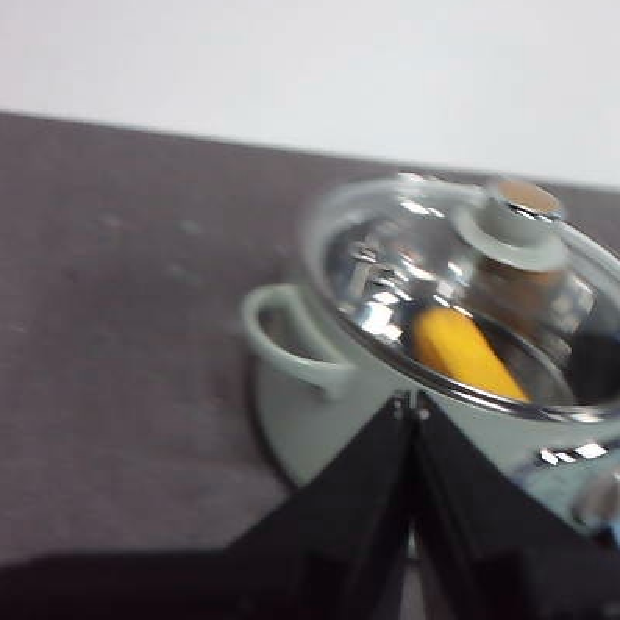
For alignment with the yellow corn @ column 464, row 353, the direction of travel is right.
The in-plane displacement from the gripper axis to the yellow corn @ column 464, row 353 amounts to 35 mm right and 137 mm down.
